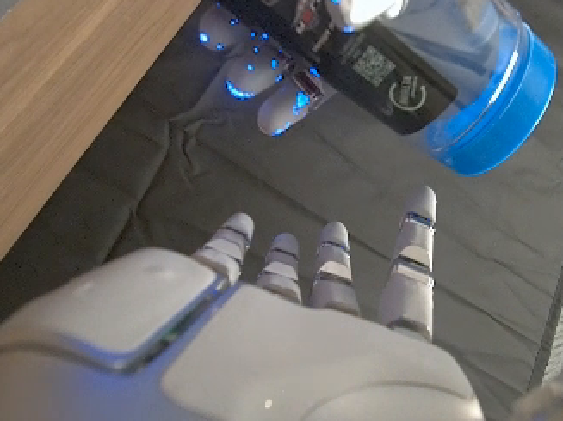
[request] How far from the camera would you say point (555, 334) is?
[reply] Point (555, 334) sits about 26.4 in away.
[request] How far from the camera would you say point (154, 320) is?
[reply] Point (154, 320) sits about 2.7 in away.
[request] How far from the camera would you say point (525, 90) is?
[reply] Point (525, 90) sits about 5.3 in away.
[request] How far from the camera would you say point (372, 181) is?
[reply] Point (372, 181) sits about 24.8 in away.
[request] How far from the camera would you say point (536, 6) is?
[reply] Point (536, 6) sits about 30.1 in away.
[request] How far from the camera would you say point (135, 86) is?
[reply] Point (135, 86) sits about 22.7 in away.
